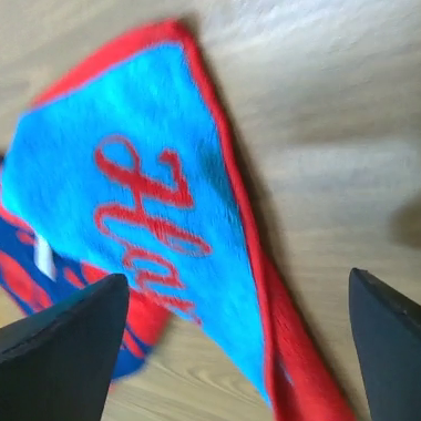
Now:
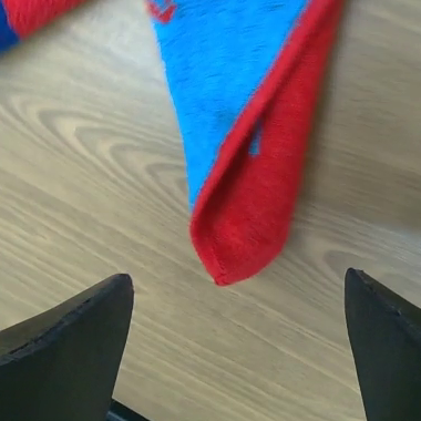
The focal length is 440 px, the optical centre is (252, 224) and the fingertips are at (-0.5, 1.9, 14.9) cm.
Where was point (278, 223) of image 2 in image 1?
out of view
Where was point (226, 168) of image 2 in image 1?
[275, 396]
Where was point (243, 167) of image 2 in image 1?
[289, 392]
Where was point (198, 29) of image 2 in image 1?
[219, 321]
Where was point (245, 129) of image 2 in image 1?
[270, 369]
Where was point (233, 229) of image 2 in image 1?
out of view
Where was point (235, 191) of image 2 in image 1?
[295, 408]
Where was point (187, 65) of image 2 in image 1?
[228, 341]
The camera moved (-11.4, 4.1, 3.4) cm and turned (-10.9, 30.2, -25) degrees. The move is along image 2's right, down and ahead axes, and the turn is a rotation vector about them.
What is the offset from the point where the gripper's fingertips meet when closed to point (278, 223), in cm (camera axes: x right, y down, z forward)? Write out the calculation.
Same point in image 1: out of view, so can't triangulate
Depth: about 17.4 cm
Right of the camera = (x - centre x) * depth / focal length = (278 - 252) * 17.4 / 440 = 1.0 cm
Down from the camera = (y - centre y) * depth / focal length = (223 - 224) * 17.4 / 440 = 0.0 cm
From the fingertips = (right, down, depth) - fingertips = (1.0, 0.0, 17.4) - (-0.5, 1.9, 14.9) = (1.5, -1.9, 2.5) cm
Would closing now pinch that exact spot? no
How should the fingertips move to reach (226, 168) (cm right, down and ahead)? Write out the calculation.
Same point in image 1: (275, 396)
Lens distortion: small
With the camera's turn undone = (275, 396) rotated by (10.9, -30.2, 25) degrees = (-30, 264)
Disparity in x = -30 - 226 = -256 px
Pixels from centre = -30 - 252 = -282 px
Depth = (focal length * move right - pixels from centre * move ahead) / disparity = (440 * (-11.4) - (-282) * 3.4) / (-256) = (-5016 - (-958.8)) / (-256) = -4057.2 / (-256) = 15.8 cm
Right of the camera = (x - centre x) * depth / focal length = (226 - 252) * 15.8 / 440 = -0.9 cm
Down from the camera = (y - centre y) * depth / focal length = (168 - 224) * 15.8 / 440 = -2.0 cm
From the fingertips = (right, down, depth) - fingertips = (-0.9, -2.0, 15.8) - (-0.5, 1.9, 14.9) = (-0.4, -3.9, 0.9) cm
Would closing now pinch that exact spot? no
